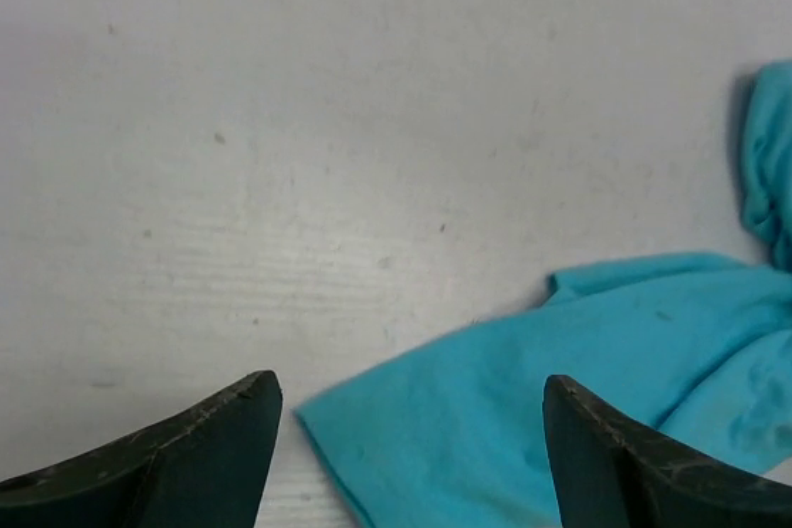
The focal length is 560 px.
- Does the TCP fall short of the teal cloth at pixel (x=757, y=364) after 2 inches along its heading? Answer in JSON.
- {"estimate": true}
- Which way, and how far, should the hand shift sideways to be centered on the teal cloth at pixel (x=757, y=364)? Measure in inches. Answer in JSON. Use signs: + is right.
- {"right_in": 7.3}
